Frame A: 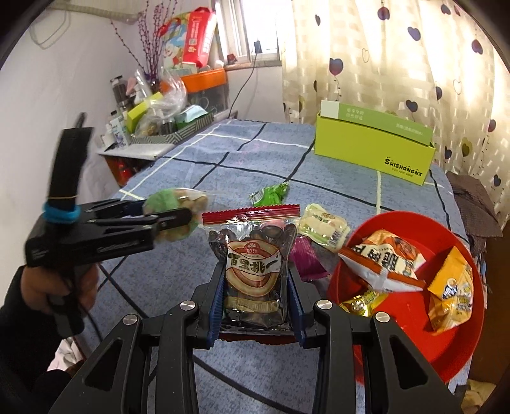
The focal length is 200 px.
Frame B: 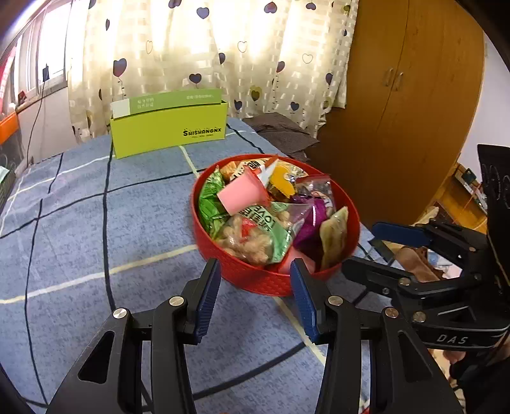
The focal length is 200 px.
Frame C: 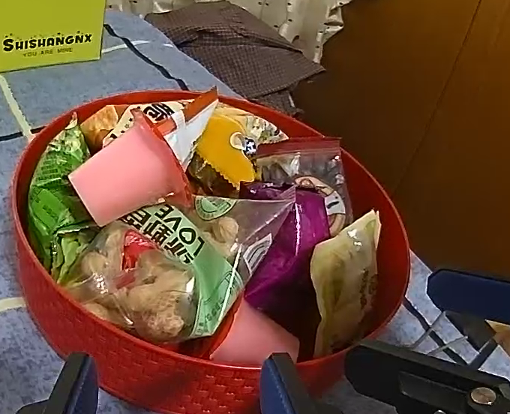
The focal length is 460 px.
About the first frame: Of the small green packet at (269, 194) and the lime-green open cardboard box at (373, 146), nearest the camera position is the small green packet.
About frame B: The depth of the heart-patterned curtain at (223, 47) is 55.4 cm.
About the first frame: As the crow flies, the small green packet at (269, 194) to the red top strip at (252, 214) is 15.0 cm.
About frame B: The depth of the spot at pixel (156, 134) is 36.2 cm.
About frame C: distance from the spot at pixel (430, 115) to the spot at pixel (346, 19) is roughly 30.4 cm
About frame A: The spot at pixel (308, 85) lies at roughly 54.2 cm from the camera.
